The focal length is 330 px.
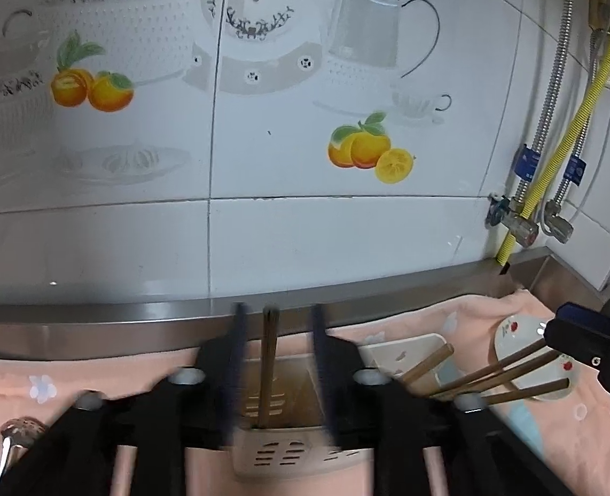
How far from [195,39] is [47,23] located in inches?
4.50

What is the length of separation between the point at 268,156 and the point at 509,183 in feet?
1.134

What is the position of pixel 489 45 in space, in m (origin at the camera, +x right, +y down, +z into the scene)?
(0.205, -0.212, 0.264)

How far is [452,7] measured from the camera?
228 millimetres

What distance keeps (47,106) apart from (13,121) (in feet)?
0.110

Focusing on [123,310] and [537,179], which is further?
[537,179]

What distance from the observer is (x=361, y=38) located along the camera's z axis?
0.738 ft

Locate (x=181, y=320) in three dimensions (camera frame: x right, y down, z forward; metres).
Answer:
(-0.115, 0.070, 0.291)

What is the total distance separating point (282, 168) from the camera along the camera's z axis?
270 mm

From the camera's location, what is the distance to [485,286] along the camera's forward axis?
0.472 metres

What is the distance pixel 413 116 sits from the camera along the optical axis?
0.285 meters

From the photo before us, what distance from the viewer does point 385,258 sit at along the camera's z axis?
38.2cm

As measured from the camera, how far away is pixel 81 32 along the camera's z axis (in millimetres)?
149

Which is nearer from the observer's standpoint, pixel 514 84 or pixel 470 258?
pixel 514 84

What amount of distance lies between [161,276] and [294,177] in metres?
0.153

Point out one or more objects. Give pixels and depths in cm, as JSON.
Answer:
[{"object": "white tiled wall", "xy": [329, 227], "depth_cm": 32.5}, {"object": "patterned plate", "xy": [510, 340], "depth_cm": 46.7}, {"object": "steel ledge", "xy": [62, 329], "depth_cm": 24.7}]

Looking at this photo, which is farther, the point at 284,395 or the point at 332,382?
the point at 284,395

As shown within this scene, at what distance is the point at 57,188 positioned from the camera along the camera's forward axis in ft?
0.669
